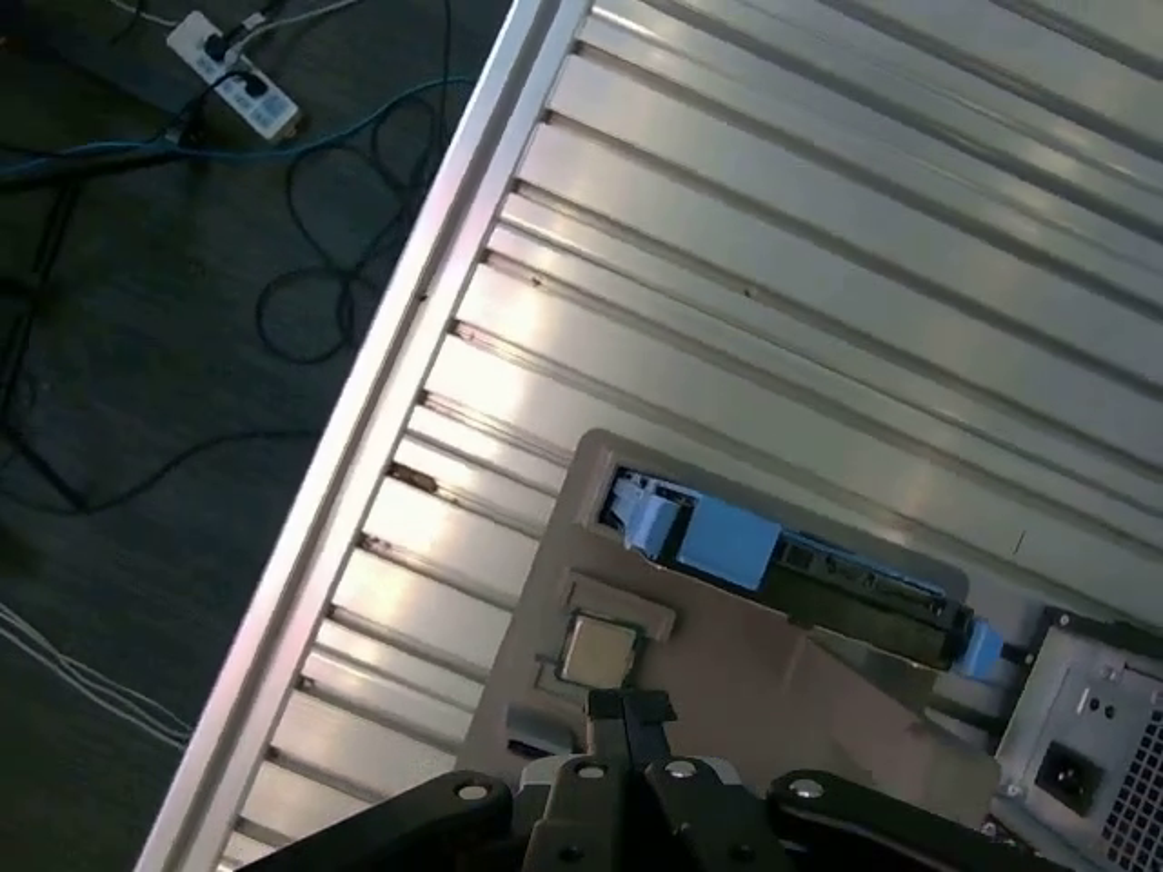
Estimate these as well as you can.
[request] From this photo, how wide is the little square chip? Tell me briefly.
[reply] roughly 3.4 cm
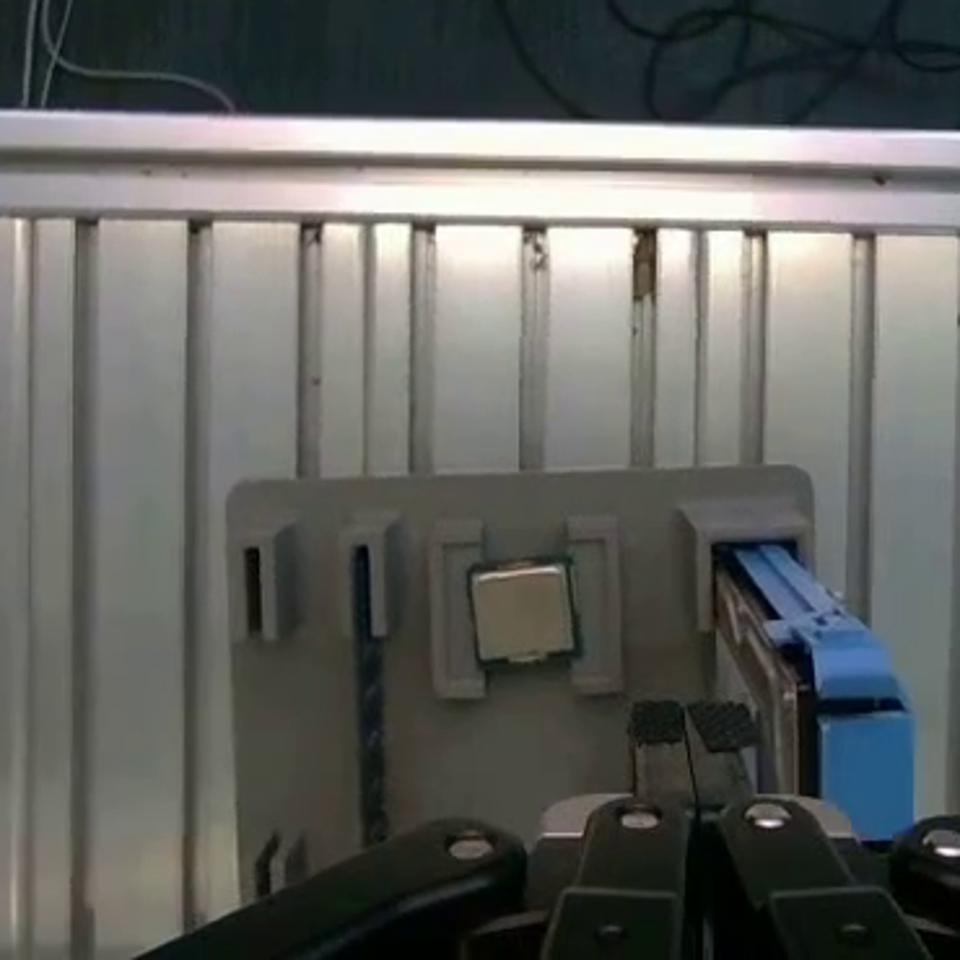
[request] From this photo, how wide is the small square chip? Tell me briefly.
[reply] roughly 3.3 cm
